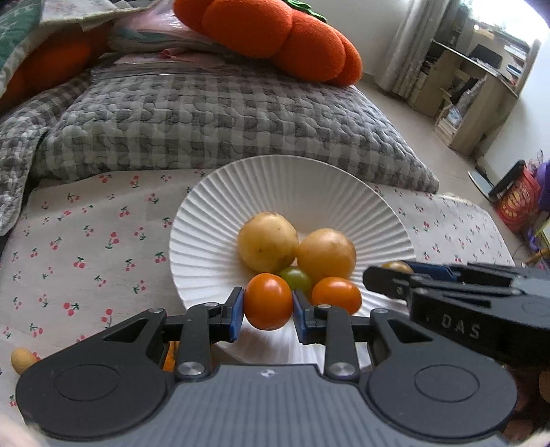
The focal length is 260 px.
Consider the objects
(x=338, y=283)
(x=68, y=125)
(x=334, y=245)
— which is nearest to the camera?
(x=338, y=283)

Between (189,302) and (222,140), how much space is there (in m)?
0.190

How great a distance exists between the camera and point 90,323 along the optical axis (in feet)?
0.552

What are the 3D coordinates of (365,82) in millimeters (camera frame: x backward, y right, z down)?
(-1939, 916, -1421)

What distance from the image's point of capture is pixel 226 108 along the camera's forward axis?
0.275 metres

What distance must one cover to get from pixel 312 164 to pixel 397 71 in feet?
7.119

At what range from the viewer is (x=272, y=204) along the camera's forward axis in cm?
25.0

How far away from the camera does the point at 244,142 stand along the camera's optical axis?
27.9 cm

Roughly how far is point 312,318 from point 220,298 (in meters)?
0.089

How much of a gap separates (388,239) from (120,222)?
0.873 ft

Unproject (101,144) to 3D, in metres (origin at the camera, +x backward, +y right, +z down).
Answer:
(-0.237, -0.190, -0.105)

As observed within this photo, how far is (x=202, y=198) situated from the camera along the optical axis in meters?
0.217

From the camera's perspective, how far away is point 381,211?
24.3 centimetres

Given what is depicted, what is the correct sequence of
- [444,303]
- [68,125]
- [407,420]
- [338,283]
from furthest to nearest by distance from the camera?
[68,125], [338,283], [444,303], [407,420]

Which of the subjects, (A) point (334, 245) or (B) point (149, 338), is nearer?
(B) point (149, 338)

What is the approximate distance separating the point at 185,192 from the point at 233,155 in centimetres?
7.0

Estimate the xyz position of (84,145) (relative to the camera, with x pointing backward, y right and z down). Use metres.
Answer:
(-0.229, -0.213, -0.105)

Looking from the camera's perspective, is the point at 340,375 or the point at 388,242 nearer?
the point at 340,375

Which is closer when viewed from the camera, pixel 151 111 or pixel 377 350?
pixel 377 350

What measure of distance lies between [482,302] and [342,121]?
29.2 centimetres

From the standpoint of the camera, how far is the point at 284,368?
0.061 meters

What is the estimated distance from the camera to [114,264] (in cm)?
20.4

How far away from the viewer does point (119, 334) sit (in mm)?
74
